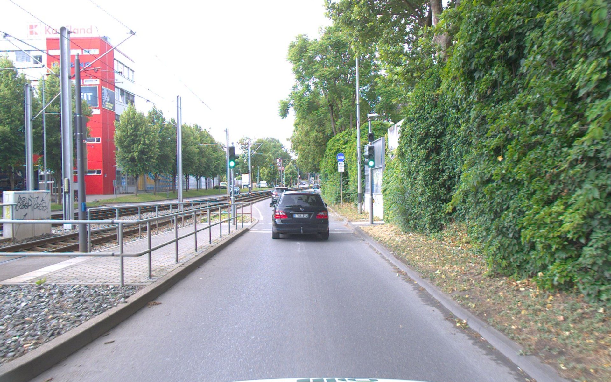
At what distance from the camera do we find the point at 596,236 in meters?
5.02

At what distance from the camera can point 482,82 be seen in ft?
25.1

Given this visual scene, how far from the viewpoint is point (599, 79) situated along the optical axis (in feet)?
14.0

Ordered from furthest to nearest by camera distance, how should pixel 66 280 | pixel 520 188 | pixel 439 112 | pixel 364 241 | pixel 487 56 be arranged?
pixel 364 241 → pixel 439 112 → pixel 66 280 → pixel 487 56 → pixel 520 188

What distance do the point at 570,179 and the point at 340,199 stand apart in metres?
33.2

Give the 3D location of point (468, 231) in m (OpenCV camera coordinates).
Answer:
(3.64, 0.95, 11.85)

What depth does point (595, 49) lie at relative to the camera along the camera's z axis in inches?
179

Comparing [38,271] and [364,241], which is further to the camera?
[364,241]

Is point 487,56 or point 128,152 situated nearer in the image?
point 487,56

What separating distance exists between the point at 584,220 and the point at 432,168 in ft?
26.4

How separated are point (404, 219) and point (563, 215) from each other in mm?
9719

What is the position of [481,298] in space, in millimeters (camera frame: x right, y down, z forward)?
(2251, 1387, 6790)

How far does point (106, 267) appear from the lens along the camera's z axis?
29.8 ft

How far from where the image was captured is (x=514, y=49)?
6.97 metres

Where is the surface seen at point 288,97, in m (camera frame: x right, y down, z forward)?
(-2.01, -8.00, 47.63)

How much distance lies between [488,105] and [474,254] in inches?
120

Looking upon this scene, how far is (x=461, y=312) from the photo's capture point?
639 centimetres

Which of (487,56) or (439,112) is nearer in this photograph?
(487,56)

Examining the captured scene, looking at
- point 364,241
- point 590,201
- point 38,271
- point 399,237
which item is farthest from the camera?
point 364,241

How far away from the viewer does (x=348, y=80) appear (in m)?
46.5

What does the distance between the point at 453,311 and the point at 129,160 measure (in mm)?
68099

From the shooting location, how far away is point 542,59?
553cm

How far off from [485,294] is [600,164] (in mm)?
2606
